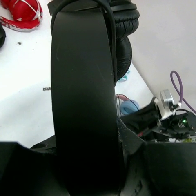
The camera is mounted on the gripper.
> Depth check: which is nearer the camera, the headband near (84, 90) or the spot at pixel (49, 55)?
The headband near (84, 90)
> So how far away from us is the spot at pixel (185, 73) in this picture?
81.0 cm
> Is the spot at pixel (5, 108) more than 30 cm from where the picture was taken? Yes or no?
Yes
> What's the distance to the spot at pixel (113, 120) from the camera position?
6.0 cm
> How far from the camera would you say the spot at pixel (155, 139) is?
69.3 cm
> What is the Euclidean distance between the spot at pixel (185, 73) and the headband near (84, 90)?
89.0 cm
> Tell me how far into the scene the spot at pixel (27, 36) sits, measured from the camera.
55.0 cm
